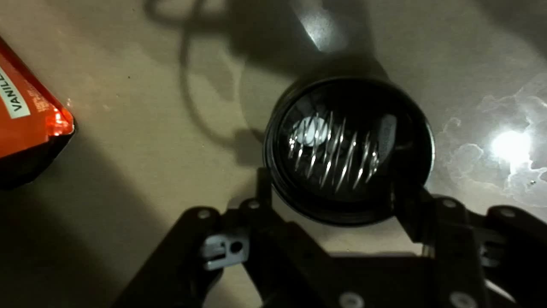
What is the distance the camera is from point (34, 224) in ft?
1.146

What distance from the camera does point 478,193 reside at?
22.0cm

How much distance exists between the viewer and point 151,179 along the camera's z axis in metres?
0.283

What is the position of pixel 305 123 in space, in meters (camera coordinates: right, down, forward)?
(0.019, -0.020, 0.200)

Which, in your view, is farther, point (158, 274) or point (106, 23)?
point (106, 23)

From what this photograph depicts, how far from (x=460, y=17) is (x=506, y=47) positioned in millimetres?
31

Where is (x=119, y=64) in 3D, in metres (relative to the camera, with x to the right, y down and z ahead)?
(-0.119, -0.069, 0.240)

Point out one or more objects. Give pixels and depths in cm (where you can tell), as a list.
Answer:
- black shaker lid [348,216]: 19.9 cm
- silver wire whisk ball [333,150]

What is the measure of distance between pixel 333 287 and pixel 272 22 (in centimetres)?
17.4

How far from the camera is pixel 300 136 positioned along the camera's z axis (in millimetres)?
201

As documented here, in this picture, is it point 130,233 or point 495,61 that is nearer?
point 495,61

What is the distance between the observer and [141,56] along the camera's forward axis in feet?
0.763

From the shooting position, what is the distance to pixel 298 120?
0.199 m

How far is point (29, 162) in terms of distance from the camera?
27.2cm

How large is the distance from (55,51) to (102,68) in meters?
0.041

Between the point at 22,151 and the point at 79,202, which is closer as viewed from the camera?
the point at 22,151

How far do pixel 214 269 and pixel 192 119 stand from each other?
154 mm

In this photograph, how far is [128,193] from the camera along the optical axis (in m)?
0.297
